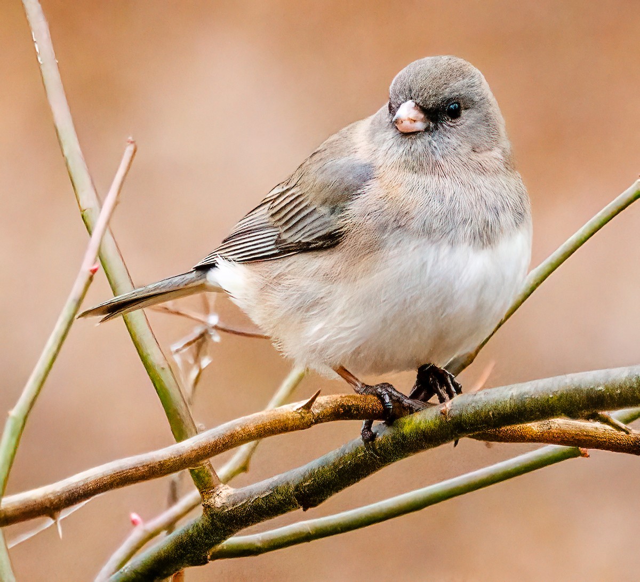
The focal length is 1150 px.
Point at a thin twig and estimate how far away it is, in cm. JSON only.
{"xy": [195, 496], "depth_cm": 29.1}
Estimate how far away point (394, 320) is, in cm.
33.3
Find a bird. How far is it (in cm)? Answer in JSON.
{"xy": [380, 241], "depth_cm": 33.6}
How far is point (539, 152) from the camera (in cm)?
50.3
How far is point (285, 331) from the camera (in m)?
0.36
